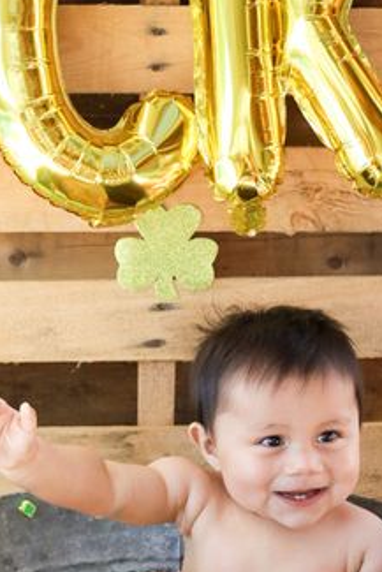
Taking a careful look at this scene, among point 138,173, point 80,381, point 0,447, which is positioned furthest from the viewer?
point 80,381

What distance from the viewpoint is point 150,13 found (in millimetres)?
1655

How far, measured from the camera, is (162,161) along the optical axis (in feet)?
4.98

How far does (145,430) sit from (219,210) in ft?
1.07

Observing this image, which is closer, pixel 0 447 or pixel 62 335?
pixel 0 447

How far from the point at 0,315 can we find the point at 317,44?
0.55 metres

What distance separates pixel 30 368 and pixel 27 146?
1.67 feet

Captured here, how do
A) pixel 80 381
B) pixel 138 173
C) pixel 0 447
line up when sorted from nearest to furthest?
pixel 0 447
pixel 138 173
pixel 80 381

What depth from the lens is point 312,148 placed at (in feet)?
5.61

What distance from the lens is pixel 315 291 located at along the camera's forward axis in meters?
1.74

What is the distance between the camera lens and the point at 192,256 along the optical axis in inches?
66.8

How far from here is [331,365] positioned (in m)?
1.39

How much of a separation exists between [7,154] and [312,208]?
454 millimetres

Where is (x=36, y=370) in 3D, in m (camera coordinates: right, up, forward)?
(-0.24, -0.13, 1.88)

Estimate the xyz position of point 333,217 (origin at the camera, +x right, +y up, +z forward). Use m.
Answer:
(0.19, 0.09, 1.72)

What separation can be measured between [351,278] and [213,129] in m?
0.36

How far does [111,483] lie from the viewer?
139 centimetres

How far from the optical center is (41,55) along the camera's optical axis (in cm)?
147

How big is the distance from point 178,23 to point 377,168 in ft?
1.17

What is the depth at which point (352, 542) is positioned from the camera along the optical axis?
145 centimetres

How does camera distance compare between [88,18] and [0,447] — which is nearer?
[0,447]

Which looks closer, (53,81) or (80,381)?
(53,81)

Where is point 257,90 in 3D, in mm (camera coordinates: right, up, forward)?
(78, 229, 1492)
